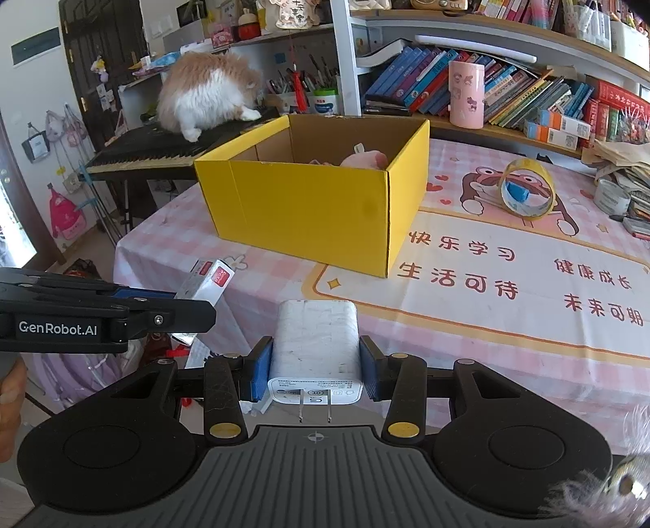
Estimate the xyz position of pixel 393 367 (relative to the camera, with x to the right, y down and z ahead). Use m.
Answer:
(0.026, 0.032, 0.094)

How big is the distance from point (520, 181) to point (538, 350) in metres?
0.388

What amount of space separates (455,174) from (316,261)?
335 millimetres

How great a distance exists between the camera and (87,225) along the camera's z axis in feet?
6.747

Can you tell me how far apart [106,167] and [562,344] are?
135.0 centimetres

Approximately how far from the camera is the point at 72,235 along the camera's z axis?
76.49 inches

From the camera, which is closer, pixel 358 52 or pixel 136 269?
pixel 136 269

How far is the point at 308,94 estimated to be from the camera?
0.864 meters

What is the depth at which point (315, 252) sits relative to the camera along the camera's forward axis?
334 mm

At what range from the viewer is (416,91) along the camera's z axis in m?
0.669

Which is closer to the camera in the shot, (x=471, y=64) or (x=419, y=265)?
(x=419, y=265)

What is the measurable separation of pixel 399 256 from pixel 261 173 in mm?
175

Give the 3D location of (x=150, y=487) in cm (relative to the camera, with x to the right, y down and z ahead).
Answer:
(-2.9, 3.8, 3.7)

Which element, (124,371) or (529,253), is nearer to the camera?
(529,253)

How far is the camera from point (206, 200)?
0.369m

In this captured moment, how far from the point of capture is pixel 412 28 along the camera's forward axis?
655mm

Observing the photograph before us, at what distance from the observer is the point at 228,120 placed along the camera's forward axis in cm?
79.0

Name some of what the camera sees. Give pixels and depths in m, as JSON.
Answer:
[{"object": "white charger", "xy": [315, 345], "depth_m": 0.125}]
